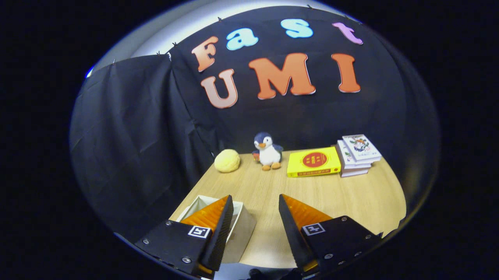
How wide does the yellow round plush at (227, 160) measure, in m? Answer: I'd say 0.16 m.
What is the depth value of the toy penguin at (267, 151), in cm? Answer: 71 cm, roughly.
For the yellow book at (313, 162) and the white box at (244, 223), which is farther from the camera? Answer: The yellow book is further away.
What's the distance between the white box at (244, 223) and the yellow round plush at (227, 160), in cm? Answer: About 48 cm, straight-line.
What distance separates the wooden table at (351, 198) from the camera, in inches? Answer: 15 in from the camera.
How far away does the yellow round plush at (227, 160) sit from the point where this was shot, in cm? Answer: I'd say 75 cm.
